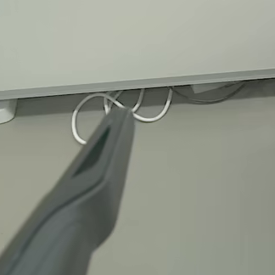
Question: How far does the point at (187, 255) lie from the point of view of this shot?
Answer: Roughly 58.9 cm.

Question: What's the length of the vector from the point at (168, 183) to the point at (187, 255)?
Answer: I get 14.0 cm.

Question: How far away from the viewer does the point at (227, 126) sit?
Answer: About 76.2 cm from the camera.

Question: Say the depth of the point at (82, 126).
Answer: The camera is 84.9 cm from the point at (82, 126).

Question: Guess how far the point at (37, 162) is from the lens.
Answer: 80.8 cm from the camera.

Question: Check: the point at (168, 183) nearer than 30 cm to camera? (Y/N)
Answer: N

